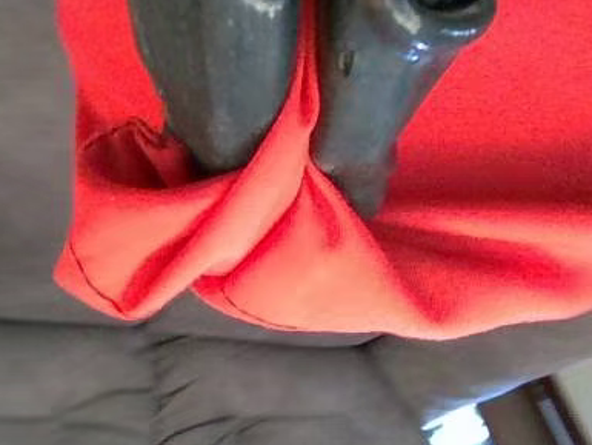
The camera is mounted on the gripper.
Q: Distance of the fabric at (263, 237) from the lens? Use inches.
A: 3 inches
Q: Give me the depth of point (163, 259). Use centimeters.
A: 8 centimeters
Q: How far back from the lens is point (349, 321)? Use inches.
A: 4 inches
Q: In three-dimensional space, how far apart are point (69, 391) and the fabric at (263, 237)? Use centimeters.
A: 82 centimeters
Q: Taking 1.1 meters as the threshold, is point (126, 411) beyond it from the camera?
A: no
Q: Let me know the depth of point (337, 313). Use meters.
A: 0.10 meters
